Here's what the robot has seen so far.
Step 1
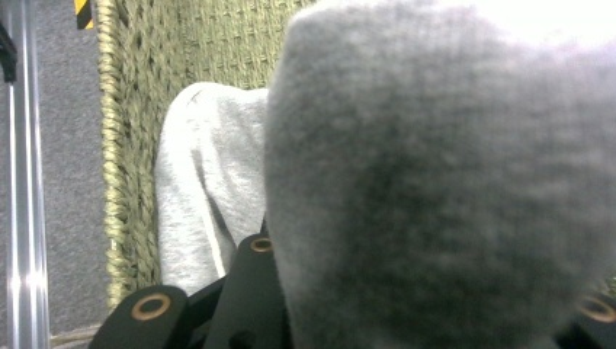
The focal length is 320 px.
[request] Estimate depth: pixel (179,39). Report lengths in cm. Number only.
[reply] 22.9
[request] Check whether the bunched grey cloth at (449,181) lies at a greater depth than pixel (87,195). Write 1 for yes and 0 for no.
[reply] 0
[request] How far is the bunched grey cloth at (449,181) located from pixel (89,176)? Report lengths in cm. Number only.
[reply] 108.2
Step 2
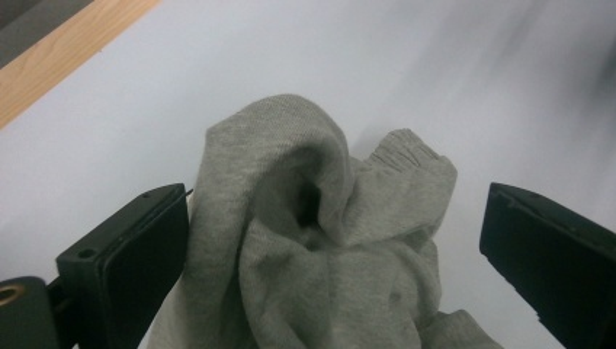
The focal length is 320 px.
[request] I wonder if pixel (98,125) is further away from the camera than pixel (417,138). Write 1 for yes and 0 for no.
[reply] 1
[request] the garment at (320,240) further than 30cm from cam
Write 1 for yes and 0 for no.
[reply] 0
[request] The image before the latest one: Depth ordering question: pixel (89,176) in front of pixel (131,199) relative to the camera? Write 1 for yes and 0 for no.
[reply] 0
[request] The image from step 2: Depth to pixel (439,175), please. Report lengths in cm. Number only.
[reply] 21.3
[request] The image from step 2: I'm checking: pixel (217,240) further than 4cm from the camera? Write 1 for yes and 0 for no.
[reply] 1
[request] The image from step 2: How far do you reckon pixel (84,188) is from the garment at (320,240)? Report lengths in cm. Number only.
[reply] 24.4
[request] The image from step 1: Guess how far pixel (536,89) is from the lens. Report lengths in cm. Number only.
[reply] 4.6
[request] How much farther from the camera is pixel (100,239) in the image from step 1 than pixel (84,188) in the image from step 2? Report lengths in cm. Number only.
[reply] 58.8
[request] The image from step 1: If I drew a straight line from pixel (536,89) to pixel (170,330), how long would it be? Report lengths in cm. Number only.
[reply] 7.8
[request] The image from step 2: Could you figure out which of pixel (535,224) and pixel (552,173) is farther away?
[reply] pixel (552,173)
